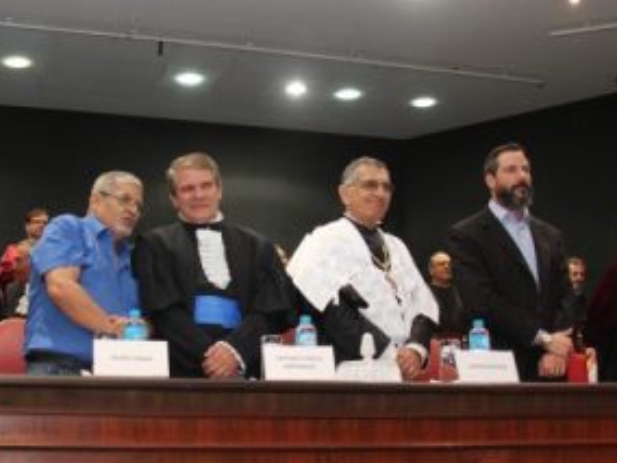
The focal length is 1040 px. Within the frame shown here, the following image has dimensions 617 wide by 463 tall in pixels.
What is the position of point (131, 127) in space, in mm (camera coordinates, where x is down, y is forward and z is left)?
(-877, 8663, 1489)

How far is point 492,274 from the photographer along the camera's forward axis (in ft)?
12.5

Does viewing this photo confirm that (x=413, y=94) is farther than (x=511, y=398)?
Yes

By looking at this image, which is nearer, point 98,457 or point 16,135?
point 98,457

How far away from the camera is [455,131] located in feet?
30.3

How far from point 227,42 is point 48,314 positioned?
4.15 meters

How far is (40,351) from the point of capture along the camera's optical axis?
3077mm

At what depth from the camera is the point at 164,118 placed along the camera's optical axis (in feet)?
28.7

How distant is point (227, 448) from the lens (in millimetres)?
2286

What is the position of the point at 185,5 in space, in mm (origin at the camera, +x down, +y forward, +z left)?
(-1388, 6363, 755)

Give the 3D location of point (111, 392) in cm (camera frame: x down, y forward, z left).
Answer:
(35, 222, 43)

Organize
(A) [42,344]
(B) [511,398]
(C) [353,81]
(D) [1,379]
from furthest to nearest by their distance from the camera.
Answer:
(C) [353,81] → (A) [42,344] → (B) [511,398] → (D) [1,379]

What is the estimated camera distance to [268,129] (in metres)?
9.15

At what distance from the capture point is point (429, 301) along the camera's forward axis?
11.8 feet

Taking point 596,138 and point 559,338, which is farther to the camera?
point 596,138

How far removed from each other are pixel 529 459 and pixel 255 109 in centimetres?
623

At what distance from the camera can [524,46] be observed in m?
7.24

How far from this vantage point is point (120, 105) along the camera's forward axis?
8.37 metres

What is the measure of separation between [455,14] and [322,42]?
3.12ft

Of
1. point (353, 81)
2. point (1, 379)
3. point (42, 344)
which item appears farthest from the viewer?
point (353, 81)

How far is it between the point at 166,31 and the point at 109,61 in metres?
0.72

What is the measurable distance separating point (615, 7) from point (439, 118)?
8.17 ft

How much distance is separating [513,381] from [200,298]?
967 millimetres
